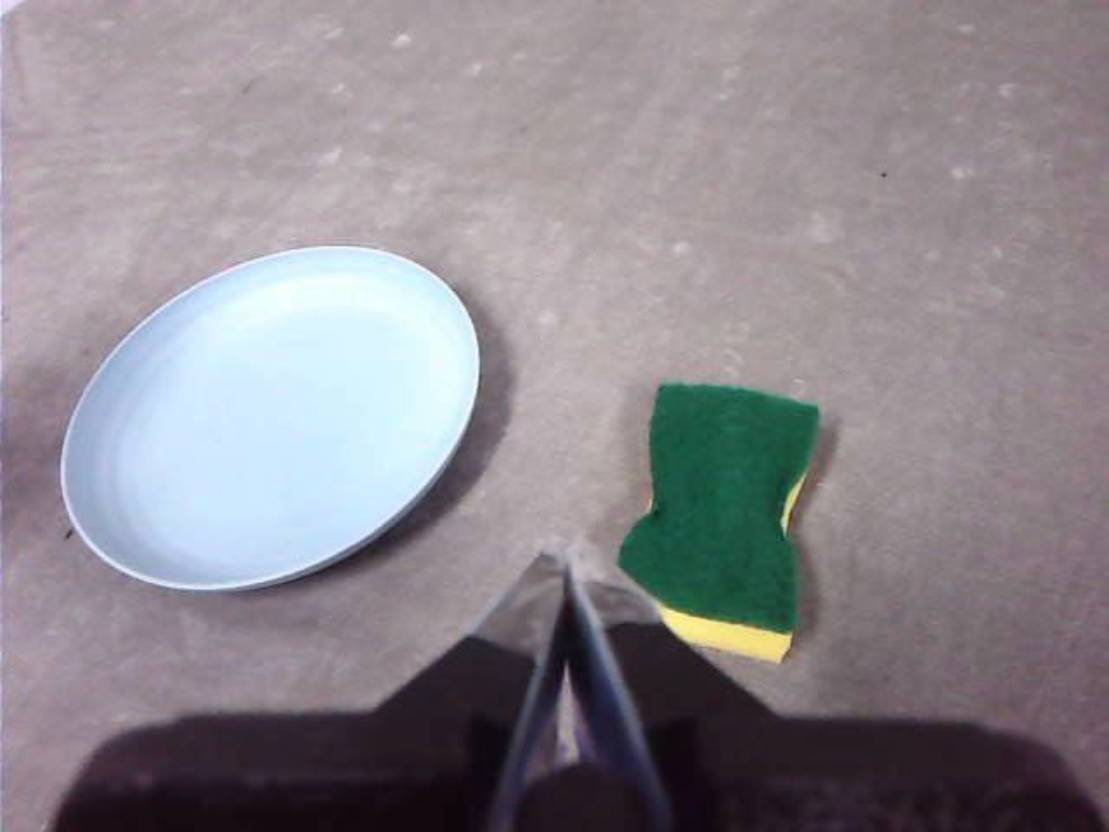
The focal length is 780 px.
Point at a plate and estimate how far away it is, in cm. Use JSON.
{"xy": [267, 423], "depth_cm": 39.3}
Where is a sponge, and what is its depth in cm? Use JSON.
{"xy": [711, 550], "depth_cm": 29.0}
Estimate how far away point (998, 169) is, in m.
0.433
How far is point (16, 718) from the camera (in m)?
0.324
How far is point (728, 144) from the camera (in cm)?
47.9
